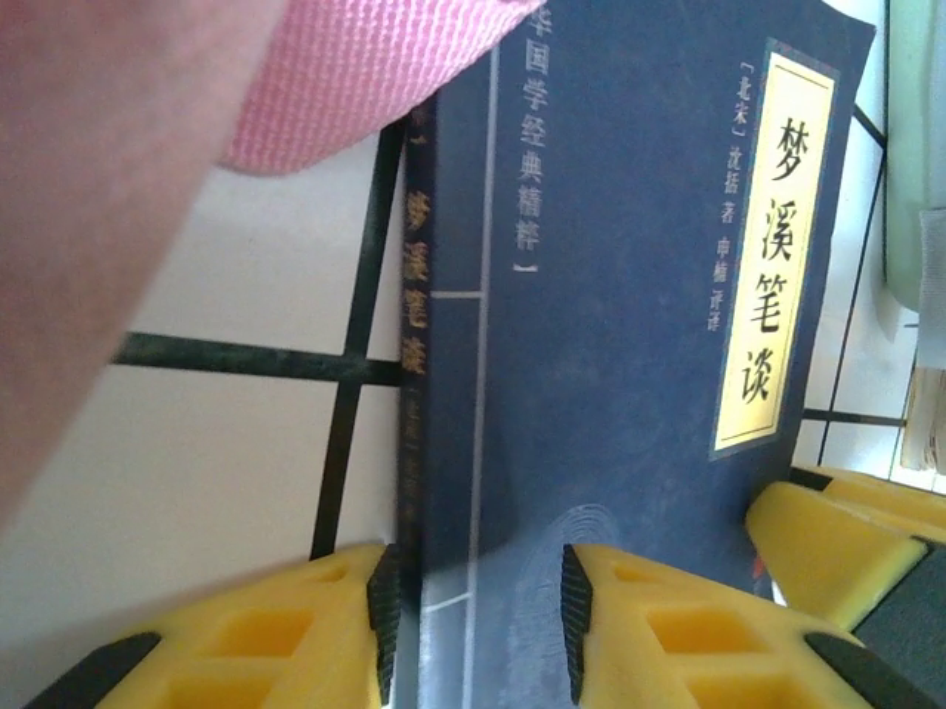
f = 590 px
Before approaching the book at pixel (637,296), the arm must first move 1.2 in to the right and 1.3 in up.
In the gripper's forward direction, the gap from the tips to the book at pixel (637,296) measures 1.4 in.
